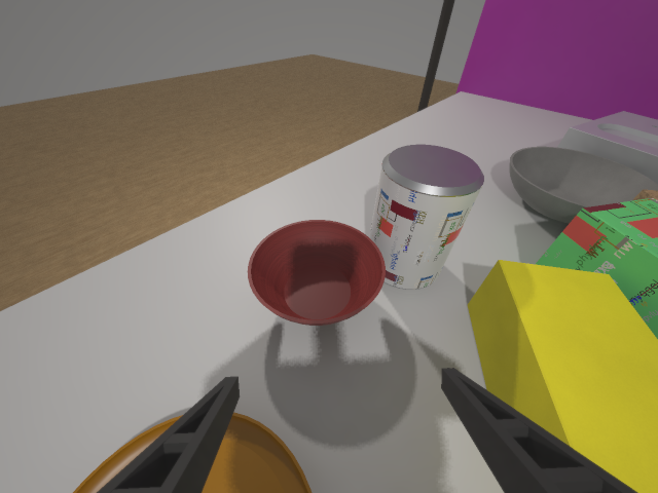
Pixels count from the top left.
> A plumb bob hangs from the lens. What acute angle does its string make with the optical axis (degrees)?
46 deg
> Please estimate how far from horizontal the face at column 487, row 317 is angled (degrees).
90 deg
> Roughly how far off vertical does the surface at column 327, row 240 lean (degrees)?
31 deg
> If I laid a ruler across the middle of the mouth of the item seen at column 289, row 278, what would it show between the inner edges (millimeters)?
103 mm
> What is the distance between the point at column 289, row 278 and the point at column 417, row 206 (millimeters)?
129 mm
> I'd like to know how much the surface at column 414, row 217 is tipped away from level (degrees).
90 deg
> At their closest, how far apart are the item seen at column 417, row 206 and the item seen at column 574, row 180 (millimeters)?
136 mm
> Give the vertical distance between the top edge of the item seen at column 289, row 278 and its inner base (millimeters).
37 mm
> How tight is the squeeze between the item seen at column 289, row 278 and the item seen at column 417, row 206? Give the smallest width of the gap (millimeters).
4 mm
